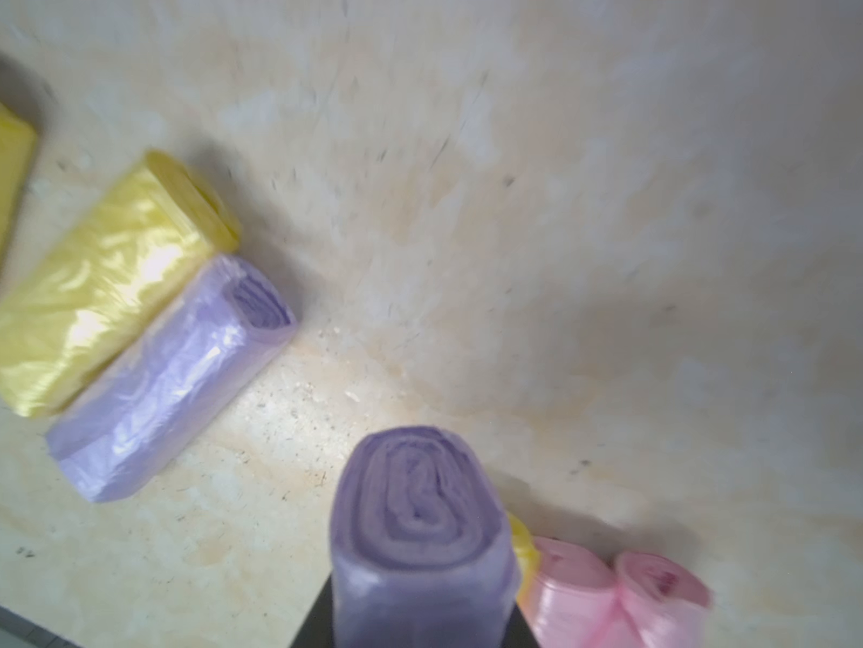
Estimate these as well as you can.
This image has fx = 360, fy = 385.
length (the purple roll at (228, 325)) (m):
0.105
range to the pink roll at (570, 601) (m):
0.138
